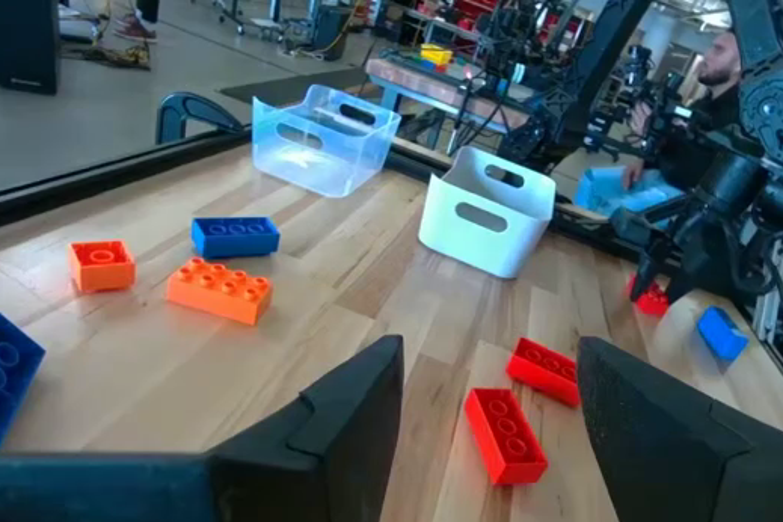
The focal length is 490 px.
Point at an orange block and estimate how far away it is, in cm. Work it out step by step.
Pixel: (214, 288)
Edges: (172, 275), (267, 305)
Size in the image = √((267 - 172)² + (305 - 275)²) = 100 px
True size ≈ 6.7 cm
Distance from the camera = focal length × true size / size in the image = 490 × 6.7 / 100 = 32.8 cm
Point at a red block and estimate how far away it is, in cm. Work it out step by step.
Pixel: (516, 462)
Edges: (486, 390), (524, 484)
Size in the image = √((524 - 486)² + (484 - 390)²) = 101 px
True size ≈ 6.6 cm
Distance from the camera = focal length × true size / size in the image = 490 × 6.6 / 101 = 32.0 cm
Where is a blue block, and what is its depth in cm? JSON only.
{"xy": [6, 355], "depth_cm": 24.5}
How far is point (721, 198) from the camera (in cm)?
51.8
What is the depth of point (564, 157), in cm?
72.2
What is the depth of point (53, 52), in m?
2.641
